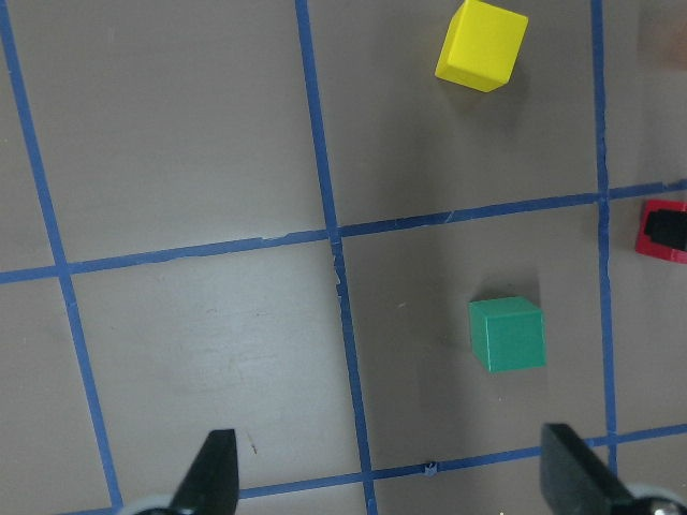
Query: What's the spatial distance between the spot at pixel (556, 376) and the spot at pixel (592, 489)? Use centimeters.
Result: ~39.2 cm
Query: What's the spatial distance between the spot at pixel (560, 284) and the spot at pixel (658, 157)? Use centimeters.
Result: ~14.1 cm
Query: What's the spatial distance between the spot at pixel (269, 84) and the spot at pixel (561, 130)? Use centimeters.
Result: ~25.6 cm
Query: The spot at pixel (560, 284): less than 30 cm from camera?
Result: No.
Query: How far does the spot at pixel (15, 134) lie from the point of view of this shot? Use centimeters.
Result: About 41.6 cm from the camera.
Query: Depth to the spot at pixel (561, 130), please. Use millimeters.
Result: The depth is 434 mm.
